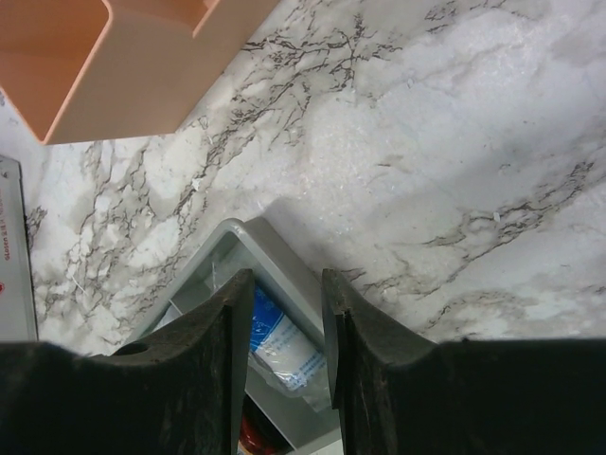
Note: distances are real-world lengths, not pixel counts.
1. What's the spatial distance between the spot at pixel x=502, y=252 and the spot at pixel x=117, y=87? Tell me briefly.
Somewhere around 0.208 meters.
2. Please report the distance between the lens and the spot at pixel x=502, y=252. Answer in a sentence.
The spot at pixel x=502, y=252 sits about 0.189 meters away.
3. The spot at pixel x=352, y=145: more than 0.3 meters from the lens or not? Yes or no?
No.
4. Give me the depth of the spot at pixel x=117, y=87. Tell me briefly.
Estimated at 0.179 meters.
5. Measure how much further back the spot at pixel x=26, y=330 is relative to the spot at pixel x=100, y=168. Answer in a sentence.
Depth difference is 0.106 meters.
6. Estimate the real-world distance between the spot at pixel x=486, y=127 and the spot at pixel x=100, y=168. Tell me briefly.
Around 0.279 meters, point to point.
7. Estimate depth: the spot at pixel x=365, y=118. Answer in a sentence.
It's roughly 0.199 meters from the lens.
